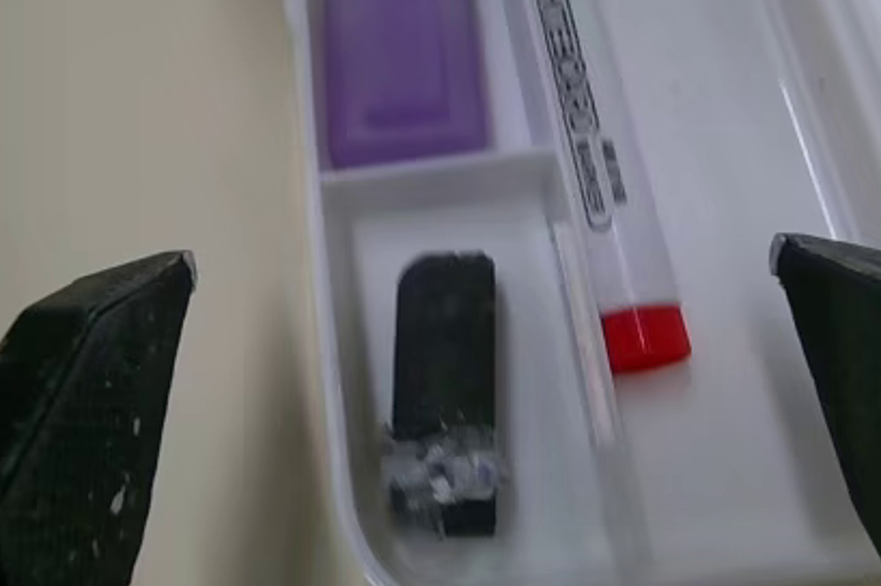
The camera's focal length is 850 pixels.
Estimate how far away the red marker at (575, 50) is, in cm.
15.2
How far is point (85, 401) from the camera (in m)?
0.070
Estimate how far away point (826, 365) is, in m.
0.089
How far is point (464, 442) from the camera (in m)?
0.120
